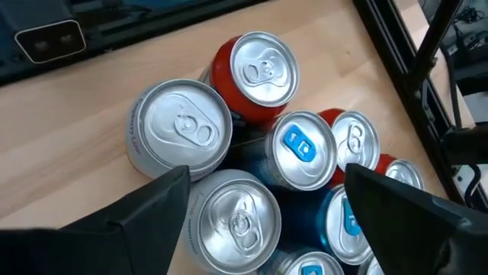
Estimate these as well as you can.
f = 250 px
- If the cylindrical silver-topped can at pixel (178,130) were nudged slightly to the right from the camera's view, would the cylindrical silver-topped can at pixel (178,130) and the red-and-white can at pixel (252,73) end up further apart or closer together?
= closer together
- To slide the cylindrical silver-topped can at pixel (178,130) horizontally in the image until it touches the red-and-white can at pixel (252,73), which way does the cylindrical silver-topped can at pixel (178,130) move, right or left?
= right
